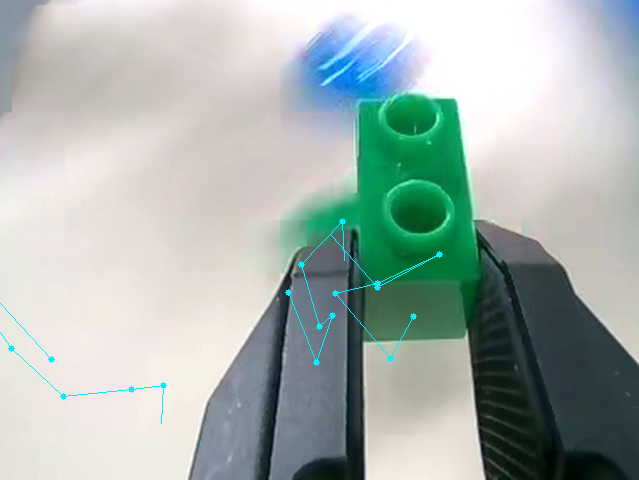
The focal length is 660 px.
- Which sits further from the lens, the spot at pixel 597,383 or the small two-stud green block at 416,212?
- The small two-stud green block at 416,212 is further.
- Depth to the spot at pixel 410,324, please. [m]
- Looks like 0.100 meters.
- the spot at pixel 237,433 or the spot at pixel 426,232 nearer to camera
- The spot at pixel 237,433 is the nearer one.
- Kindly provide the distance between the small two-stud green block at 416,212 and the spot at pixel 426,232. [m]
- Looks like 0.006 meters.
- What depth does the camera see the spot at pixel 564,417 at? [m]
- I'd estimate 0.061 meters.
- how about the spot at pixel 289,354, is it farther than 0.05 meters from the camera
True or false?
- true
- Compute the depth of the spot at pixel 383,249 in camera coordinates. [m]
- 0.089 meters or so.
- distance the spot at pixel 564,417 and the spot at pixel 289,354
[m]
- 0.027 meters
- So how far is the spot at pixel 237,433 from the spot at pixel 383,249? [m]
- Looks like 0.034 meters.
